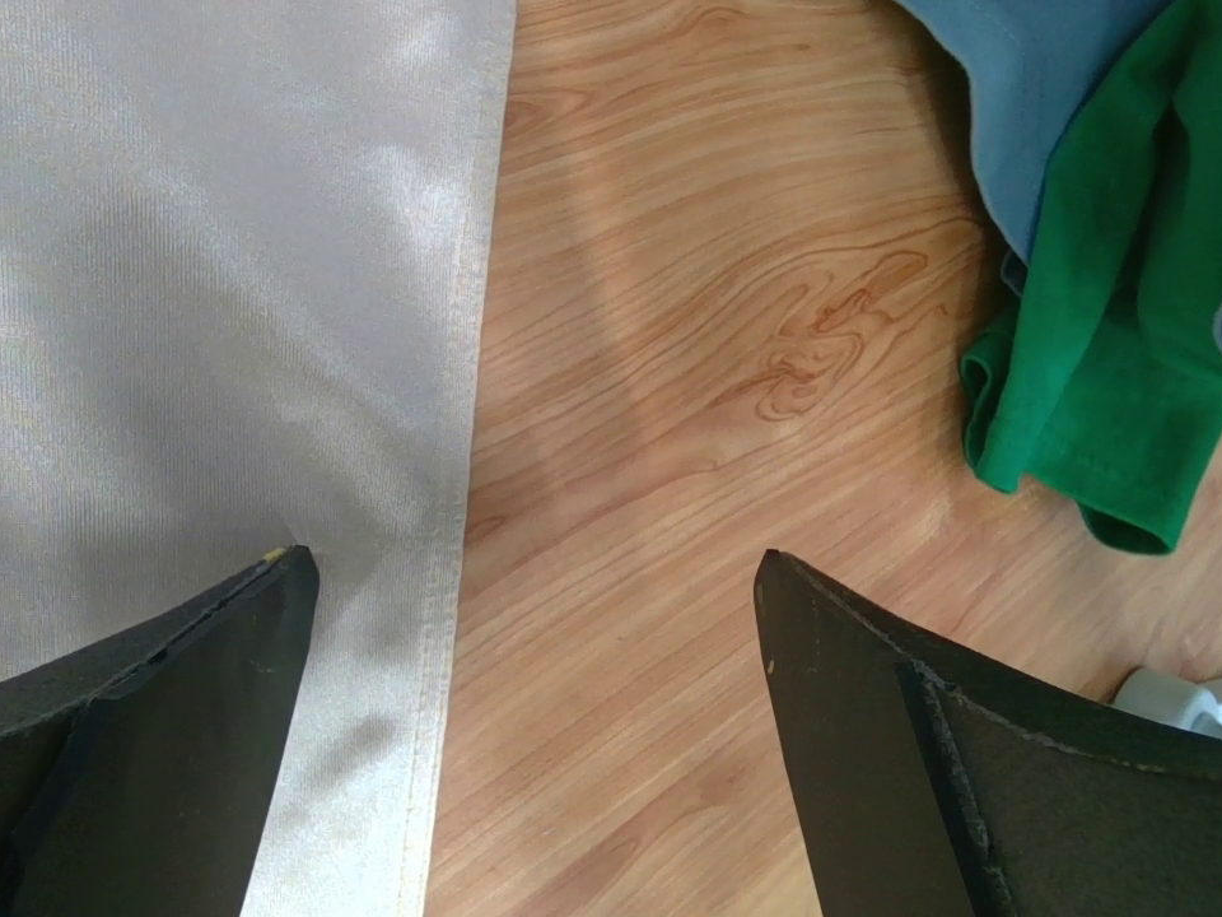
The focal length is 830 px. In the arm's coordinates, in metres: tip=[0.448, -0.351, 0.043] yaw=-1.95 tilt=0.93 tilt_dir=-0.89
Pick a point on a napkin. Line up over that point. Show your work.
Napkin: pixel (55, 288)
Going straight down, the gripper lands at: (463, 545)
Gap right in the picture ≈ -0.073 m
Gap up in the picture ≈ 0.047 m
Picture right, in the arm's axes = (cos(yaw), sin(yaw)) = (cos(-1.95), sin(-1.95)) = (-0.370, -0.929)
Picture up, in the arm's axes = (-sin(yaw), cos(yaw)) = (0.929, -0.370)
Move = gap right · picture right + gap up · picture up = -0.073 · (-0.370, -0.929) + 0.047 · (0.929, -0.370) = (0.071, 0.050) m
New position = tip + move = (0.448, -0.351) + (0.071, 0.050) = (0.519, -0.301) m
Distance to move = √(0.071² + 0.050²) = 0.087 m
Lined up before moving (within 0.02 m)? 0.087 ≥ 0.02, so no
